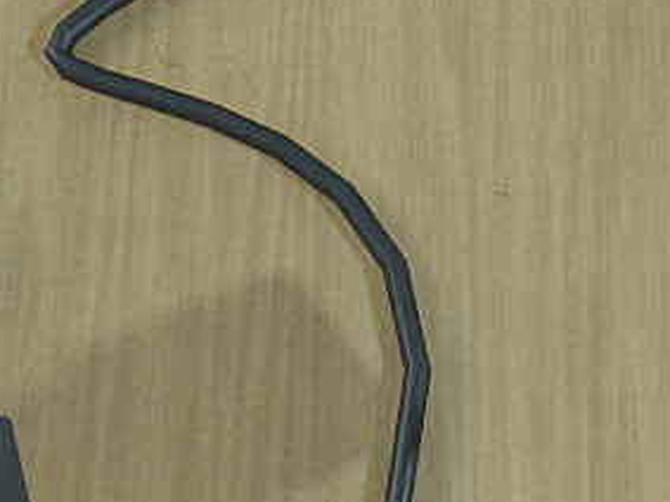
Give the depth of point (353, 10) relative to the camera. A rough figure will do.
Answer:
It's about 20 centimetres away.
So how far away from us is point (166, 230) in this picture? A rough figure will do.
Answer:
Somewhere near 20 centimetres.
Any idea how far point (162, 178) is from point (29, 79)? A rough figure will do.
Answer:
It's about 3 centimetres.
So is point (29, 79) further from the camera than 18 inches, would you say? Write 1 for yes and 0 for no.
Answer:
0
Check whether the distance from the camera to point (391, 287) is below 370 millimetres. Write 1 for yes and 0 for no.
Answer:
1
